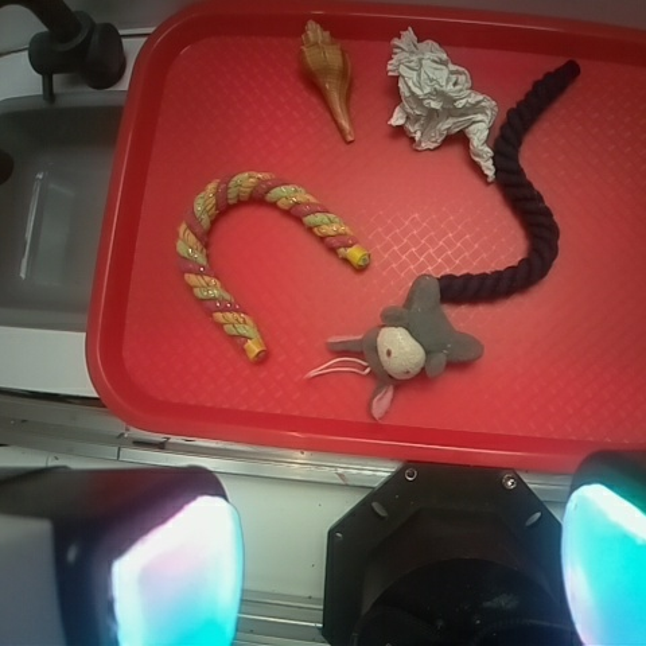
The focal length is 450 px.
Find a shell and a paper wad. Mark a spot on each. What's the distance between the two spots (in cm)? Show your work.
Shell: pixel (329, 74), depth ≈ 26.1 cm
Paper wad: pixel (440, 97), depth ≈ 24.9 cm
Offset across the image ≈ 6.9 cm
Depth offset = 26.1 - 24.9 = 1.2 cm
Total distance = sqrt(offset across the image^2 + depth offset^2) = sqrt(6.9^2 + 1.2^2) = 7.0 cm
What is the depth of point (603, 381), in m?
0.256
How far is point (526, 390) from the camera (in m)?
0.256
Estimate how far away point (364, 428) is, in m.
0.252
